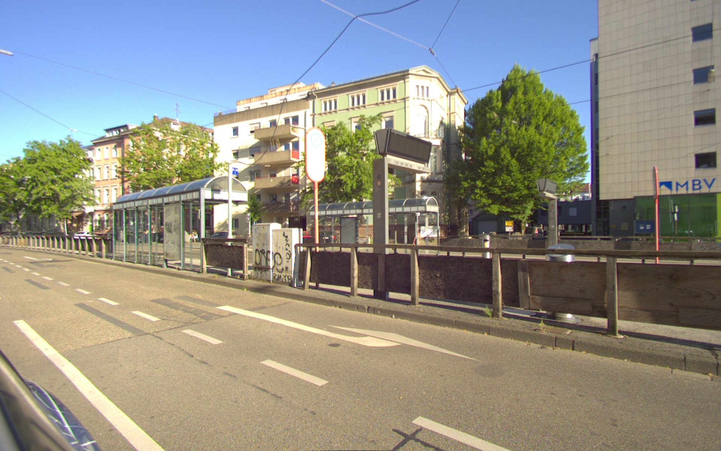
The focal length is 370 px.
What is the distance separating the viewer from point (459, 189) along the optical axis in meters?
30.7

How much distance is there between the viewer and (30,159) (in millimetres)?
51811

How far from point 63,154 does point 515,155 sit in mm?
63025

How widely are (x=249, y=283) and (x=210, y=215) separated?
5594 centimetres

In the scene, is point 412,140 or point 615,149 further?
point 615,149

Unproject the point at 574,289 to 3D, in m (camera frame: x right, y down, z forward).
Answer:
(2.86, 0.82, 4.87)

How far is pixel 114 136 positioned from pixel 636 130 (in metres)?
67.9

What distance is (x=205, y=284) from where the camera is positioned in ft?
32.4

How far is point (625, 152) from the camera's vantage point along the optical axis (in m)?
32.5

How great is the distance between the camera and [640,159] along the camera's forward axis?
3185cm

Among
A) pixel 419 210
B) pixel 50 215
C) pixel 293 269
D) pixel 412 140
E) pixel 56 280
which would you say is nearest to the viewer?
pixel 412 140

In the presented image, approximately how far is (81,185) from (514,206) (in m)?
58.4

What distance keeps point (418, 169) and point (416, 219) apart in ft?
40.7

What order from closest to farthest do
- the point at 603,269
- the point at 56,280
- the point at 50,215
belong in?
the point at 603,269
the point at 56,280
the point at 50,215

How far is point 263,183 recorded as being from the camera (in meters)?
41.9

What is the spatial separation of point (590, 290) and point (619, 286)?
342 mm

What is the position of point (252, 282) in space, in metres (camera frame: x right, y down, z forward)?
(-2.59, 1.43, 9.48)

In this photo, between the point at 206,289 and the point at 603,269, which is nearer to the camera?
the point at 603,269

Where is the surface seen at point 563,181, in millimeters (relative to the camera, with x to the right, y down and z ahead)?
(17853, -3531, 32013)

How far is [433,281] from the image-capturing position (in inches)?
246

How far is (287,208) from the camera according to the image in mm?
40341

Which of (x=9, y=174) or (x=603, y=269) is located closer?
(x=603, y=269)

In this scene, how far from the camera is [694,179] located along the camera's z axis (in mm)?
26532
